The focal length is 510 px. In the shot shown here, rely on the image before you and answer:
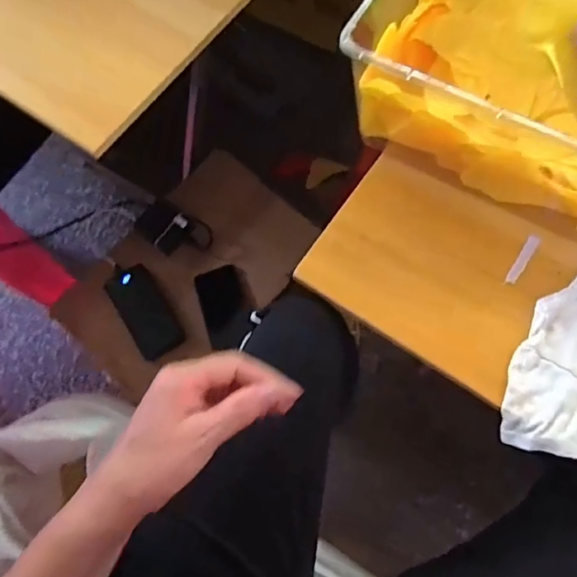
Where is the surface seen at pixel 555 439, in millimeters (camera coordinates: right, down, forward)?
(233, 132, 445)

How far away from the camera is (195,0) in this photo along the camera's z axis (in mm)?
727

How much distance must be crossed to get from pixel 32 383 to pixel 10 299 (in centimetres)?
19.2

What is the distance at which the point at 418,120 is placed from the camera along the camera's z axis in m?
0.480

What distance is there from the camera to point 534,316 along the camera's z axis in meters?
0.484

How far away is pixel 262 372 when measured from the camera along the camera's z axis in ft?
1.127

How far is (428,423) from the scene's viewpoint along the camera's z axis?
0.881 meters

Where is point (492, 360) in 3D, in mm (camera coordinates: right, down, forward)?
(187, 66, 468)

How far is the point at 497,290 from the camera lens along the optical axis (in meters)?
0.492

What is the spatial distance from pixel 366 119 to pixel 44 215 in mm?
875

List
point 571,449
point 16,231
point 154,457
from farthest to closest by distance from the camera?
point 16,231
point 571,449
point 154,457

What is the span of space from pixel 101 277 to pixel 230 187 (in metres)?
0.289

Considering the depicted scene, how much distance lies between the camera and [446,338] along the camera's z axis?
47.1 centimetres

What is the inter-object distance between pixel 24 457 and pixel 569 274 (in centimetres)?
70.1

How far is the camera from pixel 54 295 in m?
0.895

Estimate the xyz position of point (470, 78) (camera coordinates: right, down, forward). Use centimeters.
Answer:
(18.2, -21.0, 50.9)

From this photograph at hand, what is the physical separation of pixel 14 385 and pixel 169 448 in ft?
2.757

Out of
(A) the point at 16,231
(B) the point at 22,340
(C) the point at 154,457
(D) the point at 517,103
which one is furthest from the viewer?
(B) the point at 22,340

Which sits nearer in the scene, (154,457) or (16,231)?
(154,457)

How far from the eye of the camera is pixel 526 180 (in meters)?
0.471

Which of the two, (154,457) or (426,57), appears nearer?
(154,457)

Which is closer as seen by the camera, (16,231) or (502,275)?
(502,275)

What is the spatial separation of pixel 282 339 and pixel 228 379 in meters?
0.183
